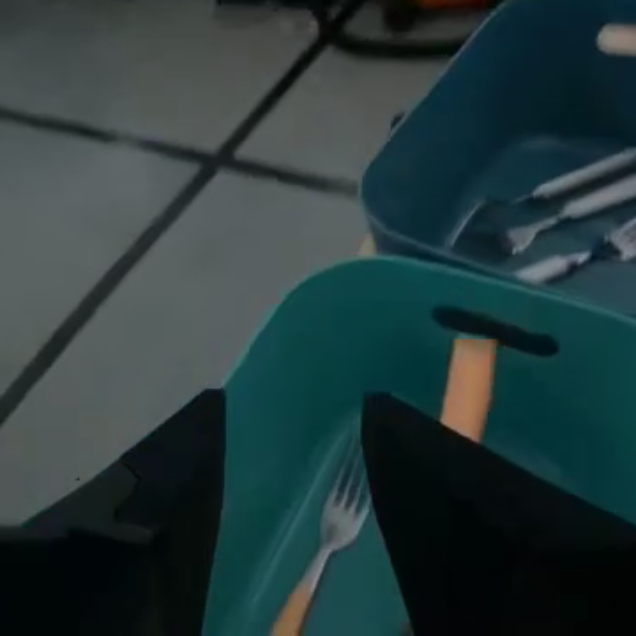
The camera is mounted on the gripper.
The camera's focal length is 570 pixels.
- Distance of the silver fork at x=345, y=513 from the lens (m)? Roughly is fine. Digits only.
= 0.32
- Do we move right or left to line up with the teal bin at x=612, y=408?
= right
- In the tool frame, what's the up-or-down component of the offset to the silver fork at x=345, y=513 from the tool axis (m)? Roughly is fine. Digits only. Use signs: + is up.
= -0.16
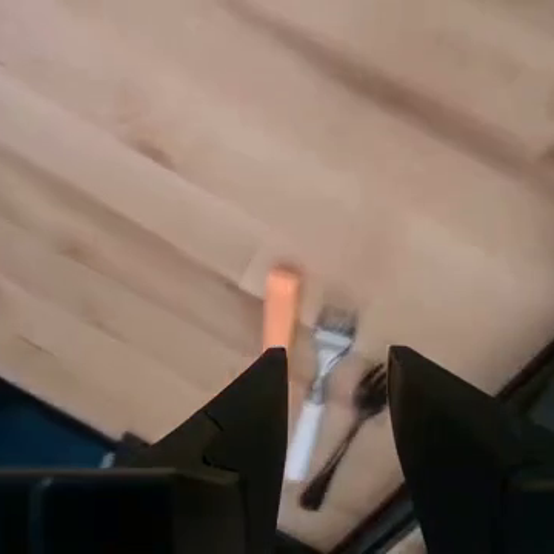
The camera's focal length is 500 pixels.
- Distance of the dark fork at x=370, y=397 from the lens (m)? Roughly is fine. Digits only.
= 0.31
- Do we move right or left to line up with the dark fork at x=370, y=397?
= right
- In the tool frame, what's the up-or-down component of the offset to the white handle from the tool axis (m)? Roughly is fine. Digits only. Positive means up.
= -0.15
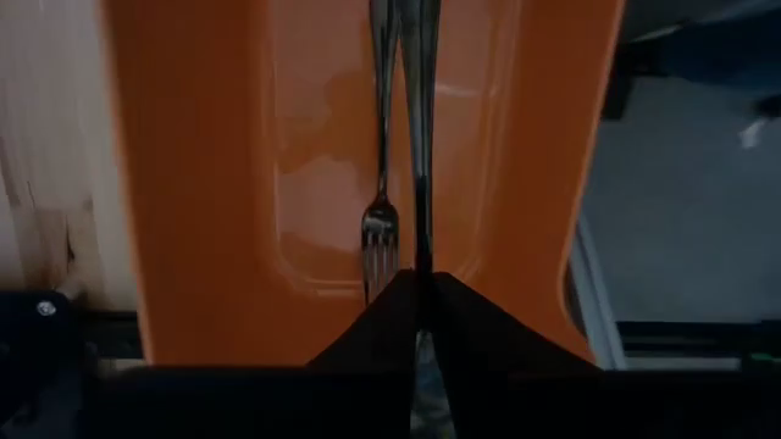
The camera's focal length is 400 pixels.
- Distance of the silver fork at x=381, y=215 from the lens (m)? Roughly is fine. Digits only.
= 0.26
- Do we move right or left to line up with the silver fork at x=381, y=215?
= left
